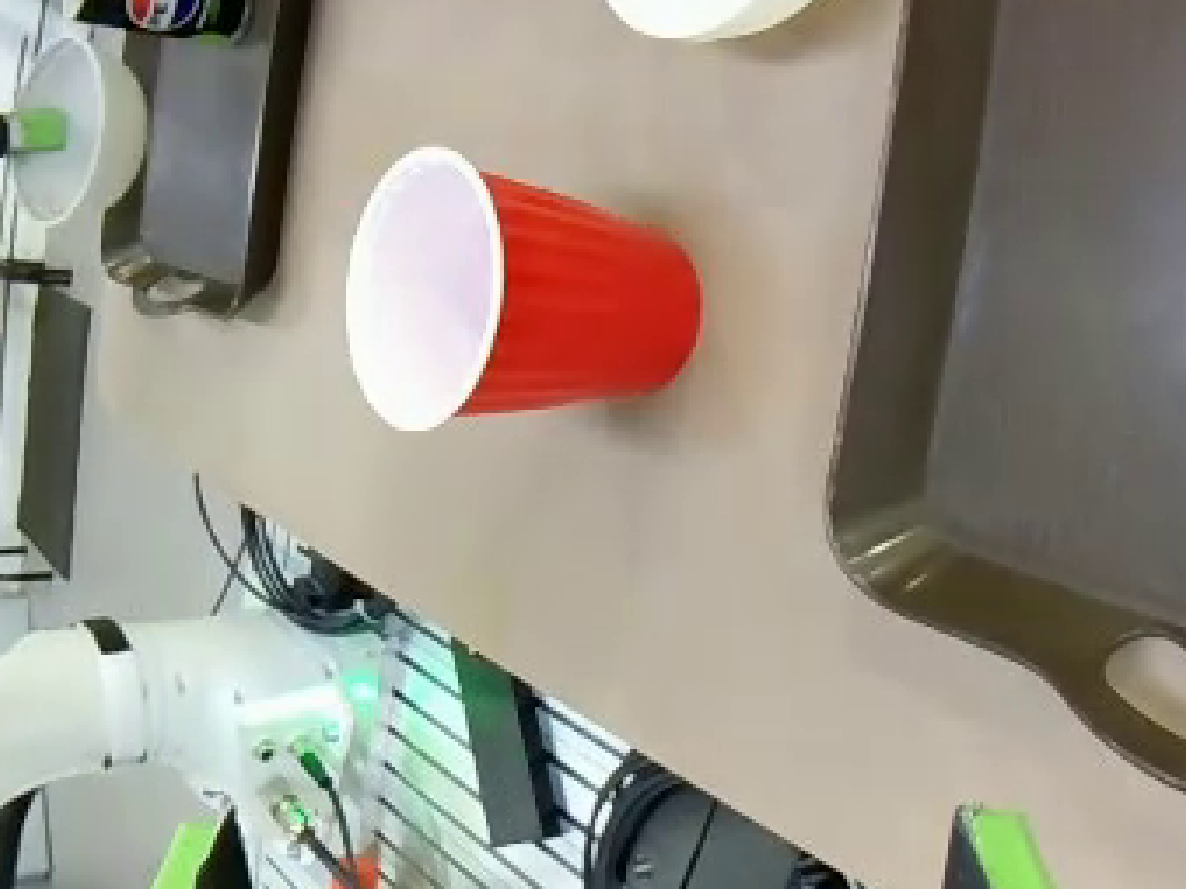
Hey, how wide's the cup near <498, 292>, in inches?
3 inches, roughly.

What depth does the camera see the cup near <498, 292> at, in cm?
I'd estimate 40 centimeters.

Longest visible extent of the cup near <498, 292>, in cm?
That's around 13 centimeters.

